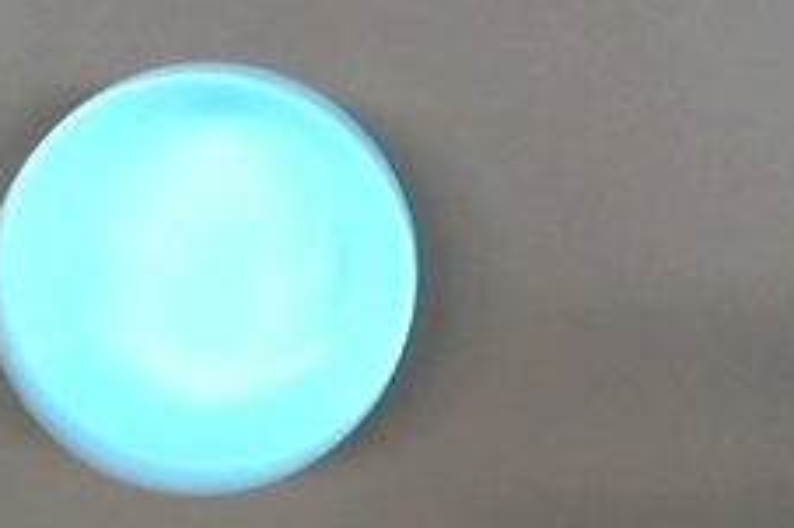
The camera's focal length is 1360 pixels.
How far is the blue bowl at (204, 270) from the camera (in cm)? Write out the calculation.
Real span ≈ 12.5 cm
Edges: (108, 468), (300, 84)
Span in the image = sqrt((300 - 108)^2 + (468 - 84)^2) = 429 px
Distance = focal length * real span / span in the image = 1360 * 12.5 / 429 = 39.6 cm
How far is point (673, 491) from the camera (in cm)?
43.9
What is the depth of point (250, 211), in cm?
41.6
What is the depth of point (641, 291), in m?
0.434
